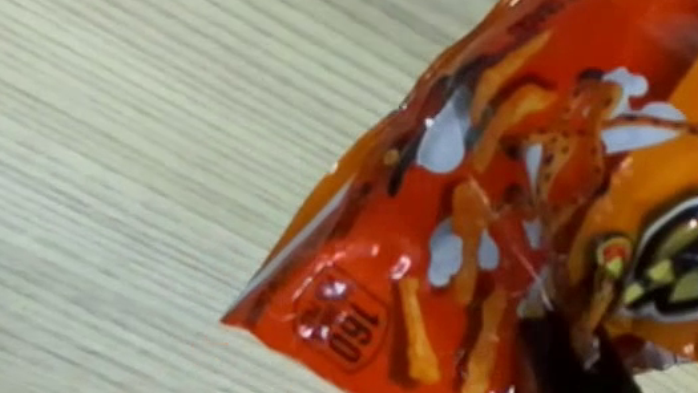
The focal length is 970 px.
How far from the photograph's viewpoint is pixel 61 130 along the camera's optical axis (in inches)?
11.71

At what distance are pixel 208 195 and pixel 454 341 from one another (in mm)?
166

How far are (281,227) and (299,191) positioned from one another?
1.4 cm

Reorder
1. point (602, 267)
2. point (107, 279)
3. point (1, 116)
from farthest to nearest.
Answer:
point (107, 279)
point (1, 116)
point (602, 267)

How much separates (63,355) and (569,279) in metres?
0.220

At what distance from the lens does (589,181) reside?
14.4 centimetres

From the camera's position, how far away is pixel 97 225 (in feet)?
1.011

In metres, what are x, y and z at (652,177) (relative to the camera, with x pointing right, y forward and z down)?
(0.045, 0.142, -0.003)

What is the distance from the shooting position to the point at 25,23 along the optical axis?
0.287 meters

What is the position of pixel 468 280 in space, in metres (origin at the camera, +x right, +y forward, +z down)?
(0.019, 0.156, 0.014)

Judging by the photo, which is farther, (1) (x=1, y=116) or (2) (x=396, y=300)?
(1) (x=1, y=116)

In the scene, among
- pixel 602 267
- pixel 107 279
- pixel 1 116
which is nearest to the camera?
pixel 602 267

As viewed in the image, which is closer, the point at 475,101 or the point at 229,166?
the point at 475,101

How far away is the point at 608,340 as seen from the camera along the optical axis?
14.5cm

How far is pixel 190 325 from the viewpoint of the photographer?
1.060ft

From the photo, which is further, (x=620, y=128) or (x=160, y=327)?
(x=160, y=327)

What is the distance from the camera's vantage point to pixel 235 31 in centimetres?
29.5

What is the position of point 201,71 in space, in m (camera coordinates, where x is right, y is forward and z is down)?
(-0.044, 0.297, -0.037)

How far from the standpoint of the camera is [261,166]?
30.9cm

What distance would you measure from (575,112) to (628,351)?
0.038m

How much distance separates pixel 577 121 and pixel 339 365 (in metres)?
0.056

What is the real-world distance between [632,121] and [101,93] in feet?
0.626

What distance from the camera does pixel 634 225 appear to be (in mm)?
142
